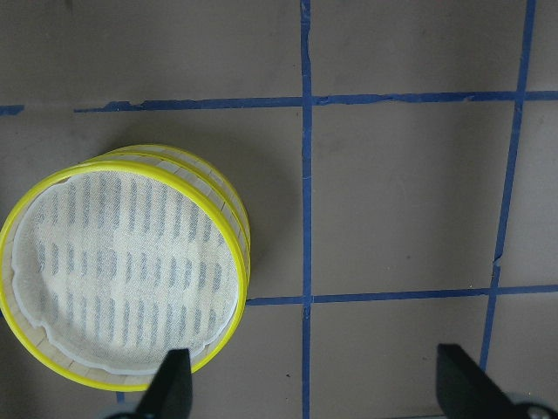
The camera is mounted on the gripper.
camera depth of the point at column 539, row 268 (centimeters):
50.2
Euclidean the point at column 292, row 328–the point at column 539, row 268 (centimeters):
31.6
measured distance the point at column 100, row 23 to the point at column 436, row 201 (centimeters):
40.8
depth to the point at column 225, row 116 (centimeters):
43.6
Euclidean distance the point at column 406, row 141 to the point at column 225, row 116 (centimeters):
20.2
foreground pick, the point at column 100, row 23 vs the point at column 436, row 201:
point at column 100, row 23
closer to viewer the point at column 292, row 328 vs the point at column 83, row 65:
point at column 83, row 65
